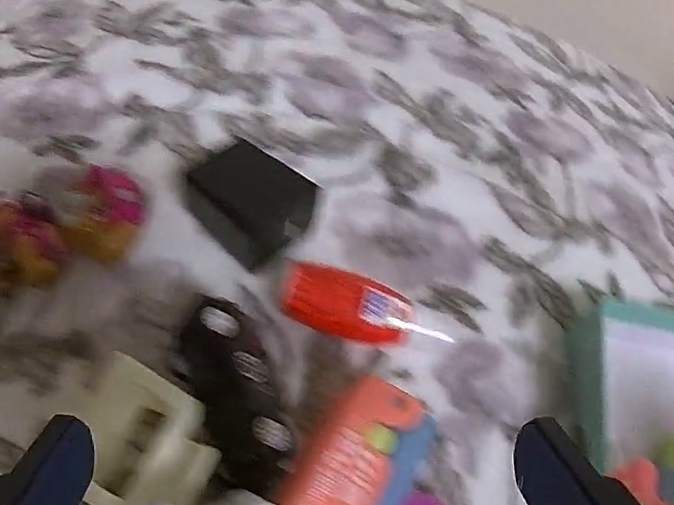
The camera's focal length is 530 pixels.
To get the pink toy to the horizontal middle of the wrist-camera image, which way does it need to be moved sideways?
right
To be centred horizontally in the shot, must the black strip move to the right or to the left?
right
Express, in the camera's frame, the shift needed to bring the red tube at (x=346, y=302) to the location of the black strip at (x=235, y=389): left/right, up/down, forward/back. [meters]
0.040 to the left, 0.027 down and 0.037 back
Is the black cube at (x=252, y=200) too wide for a parallel gripper with a 0.026 m stroke? Write 1 for yes and 0 for no.
1
Is the red tube too big across to fit between gripper fingers set to 0.011 m? Write 1 for yes and 0 for no.
1
Answer up or down. In the frame, which way is the red tube from the black cube at (x=252, y=200)?
down
How do I get the black cube at (x=252, y=200) to the location of the pink toy at (x=73, y=229)? Answer in camera directions: left/right, up/down, forward/back. [meters]
0.072 to the left, 0.013 down and 0.018 back
